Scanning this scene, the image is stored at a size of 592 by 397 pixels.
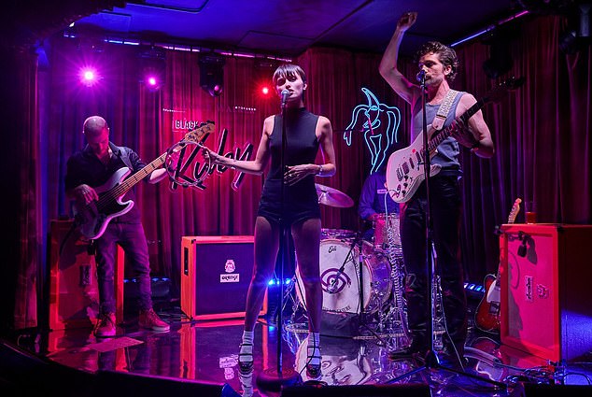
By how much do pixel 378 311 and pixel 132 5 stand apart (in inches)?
176

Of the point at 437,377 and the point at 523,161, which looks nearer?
the point at 437,377

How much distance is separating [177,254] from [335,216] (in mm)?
2395

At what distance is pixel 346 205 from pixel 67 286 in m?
3.07

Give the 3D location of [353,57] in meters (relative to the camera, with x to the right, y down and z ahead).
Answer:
(0.90, -2.21, 7.38)

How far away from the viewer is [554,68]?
17.5 feet

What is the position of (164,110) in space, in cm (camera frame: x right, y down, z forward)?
(-186, -124, 667)

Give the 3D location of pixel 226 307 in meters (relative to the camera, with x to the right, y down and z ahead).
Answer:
(-0.80, 1.26, 5.44)

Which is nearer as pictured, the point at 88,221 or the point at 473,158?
the point at 88,221

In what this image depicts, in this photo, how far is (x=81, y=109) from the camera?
20.4 ft

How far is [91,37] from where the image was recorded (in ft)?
19.7

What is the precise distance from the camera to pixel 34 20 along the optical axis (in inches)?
155

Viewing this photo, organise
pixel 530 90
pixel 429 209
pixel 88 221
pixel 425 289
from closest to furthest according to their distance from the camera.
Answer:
pixel 429 209 → pixel 425 289 → pixel 88 221 → pixel 530 90

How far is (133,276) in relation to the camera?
6.31 m

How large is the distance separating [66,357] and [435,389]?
2906 mm

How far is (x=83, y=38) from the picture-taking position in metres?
5.96

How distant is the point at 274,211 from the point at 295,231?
194 millimetres

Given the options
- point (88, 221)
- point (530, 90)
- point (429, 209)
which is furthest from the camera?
point (530, 90)

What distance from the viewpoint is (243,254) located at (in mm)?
5547

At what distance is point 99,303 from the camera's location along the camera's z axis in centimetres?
488

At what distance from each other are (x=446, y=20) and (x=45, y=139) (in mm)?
5290

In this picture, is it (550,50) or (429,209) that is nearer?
(429,209)

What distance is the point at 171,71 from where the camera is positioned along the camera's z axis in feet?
22.3
